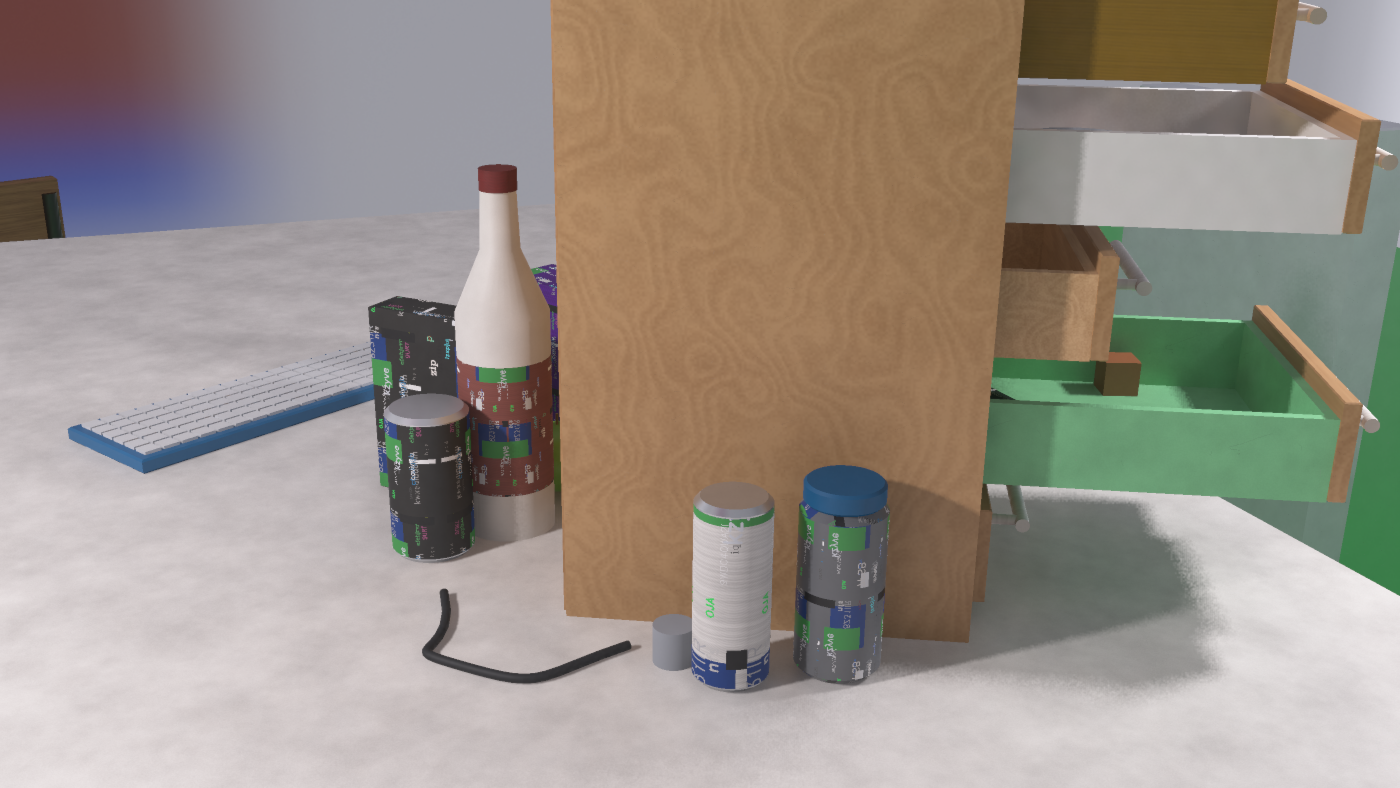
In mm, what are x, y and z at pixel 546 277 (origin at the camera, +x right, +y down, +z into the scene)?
(-142, -108, 1306)

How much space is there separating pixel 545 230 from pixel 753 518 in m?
1.375

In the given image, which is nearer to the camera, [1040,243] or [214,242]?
[1040,243]

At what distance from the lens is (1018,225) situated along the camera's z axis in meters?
1.163

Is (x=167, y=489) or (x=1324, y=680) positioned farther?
(x=167, y=489)

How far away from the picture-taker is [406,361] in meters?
1.204

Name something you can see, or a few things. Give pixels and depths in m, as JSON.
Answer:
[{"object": "bottle", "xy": [506, 373], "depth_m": 1.109}, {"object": "jar", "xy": [841, 573], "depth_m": 0.922}]

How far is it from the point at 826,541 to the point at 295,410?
68.7 cm

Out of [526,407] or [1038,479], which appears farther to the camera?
[526,407]

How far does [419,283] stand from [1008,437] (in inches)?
43.58

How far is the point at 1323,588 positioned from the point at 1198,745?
0.903 ft

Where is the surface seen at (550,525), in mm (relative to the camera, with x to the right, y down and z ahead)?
(-125, 110, 1180)

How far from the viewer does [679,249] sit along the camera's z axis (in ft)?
3.076

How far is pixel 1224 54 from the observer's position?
88.5 cm

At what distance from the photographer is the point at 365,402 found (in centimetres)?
146.4

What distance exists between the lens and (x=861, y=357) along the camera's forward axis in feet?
3.112

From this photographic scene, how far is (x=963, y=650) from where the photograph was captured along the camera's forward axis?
1.001 m

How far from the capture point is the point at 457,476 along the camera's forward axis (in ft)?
3.618
